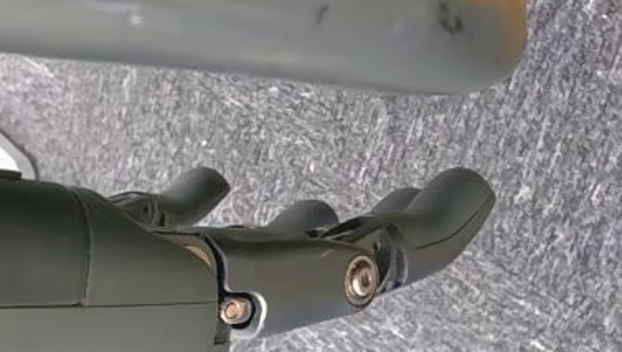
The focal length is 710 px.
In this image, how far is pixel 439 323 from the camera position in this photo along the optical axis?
0.76 metres

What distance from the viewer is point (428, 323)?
0.77 meters

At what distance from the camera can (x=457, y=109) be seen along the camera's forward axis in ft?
2.31

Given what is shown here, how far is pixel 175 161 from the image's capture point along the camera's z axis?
0.98m

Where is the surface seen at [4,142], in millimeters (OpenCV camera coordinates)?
(-541, -59, 1235)

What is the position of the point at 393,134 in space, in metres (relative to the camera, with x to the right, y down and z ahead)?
(0.087, -0.044, 0.753)

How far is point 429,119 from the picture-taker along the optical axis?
0.72m

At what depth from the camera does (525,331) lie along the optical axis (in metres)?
0.70

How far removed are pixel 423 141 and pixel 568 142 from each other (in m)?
0.15

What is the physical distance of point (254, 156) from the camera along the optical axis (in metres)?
0.89

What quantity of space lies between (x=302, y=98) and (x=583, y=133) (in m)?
0.32

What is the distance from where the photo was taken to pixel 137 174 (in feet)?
3.39

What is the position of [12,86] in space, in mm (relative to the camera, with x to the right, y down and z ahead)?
(-522, -156, 1219)

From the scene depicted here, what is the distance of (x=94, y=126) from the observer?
3.552 ft
